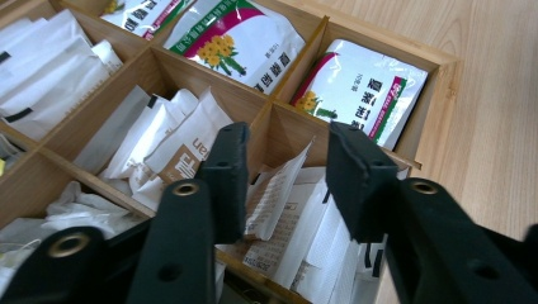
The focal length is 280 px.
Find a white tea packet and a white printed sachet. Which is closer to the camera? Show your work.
White tea packet: at (182, 151), depth: about 12.6 cm
White printed sachet: at (359, 89), depth: about 15.1 cm
Depths: 12.6 < 15.1
Answer: white tea packet
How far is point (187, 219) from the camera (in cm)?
6.2
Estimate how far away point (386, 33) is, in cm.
15.6
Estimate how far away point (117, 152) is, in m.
0.124
